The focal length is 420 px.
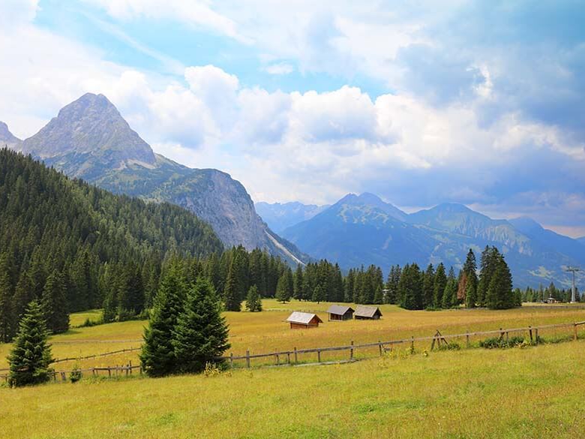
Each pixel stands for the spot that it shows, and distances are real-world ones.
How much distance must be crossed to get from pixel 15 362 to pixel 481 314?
72247 millimetres

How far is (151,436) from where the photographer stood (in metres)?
16.2

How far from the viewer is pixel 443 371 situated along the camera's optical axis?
2335 cm

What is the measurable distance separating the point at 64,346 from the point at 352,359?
2526 inches

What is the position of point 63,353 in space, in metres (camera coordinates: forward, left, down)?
(66.12, 36.67, 21.57)

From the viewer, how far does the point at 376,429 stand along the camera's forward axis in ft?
46.2

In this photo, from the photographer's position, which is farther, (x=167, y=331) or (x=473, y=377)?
(x=167, y=331)

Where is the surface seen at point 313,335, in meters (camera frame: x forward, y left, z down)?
(57.66, -2.93, 16.04)

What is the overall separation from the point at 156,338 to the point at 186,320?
3.50 meters

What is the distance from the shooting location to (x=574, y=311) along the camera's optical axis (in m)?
62.2

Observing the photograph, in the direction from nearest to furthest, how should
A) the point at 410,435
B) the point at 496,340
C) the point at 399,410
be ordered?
the point at 410,435 → the point at 399,410 → the point at 496,340

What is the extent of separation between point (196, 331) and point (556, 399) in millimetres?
27915

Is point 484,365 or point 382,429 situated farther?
point 484,365

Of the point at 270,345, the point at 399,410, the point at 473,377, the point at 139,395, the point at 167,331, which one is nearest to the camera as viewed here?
the point at 399,410

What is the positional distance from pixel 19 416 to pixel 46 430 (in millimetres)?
6220

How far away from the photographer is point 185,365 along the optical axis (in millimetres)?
36767

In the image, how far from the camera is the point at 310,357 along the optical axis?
37.6 m

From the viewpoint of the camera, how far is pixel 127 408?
22341 millimetres

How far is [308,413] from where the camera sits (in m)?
17.4

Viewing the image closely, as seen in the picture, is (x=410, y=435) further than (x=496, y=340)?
No

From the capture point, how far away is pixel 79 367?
4745 cm

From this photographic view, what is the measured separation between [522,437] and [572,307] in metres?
82.1

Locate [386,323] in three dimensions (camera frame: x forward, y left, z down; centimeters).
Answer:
(6937, -1557, 1737)
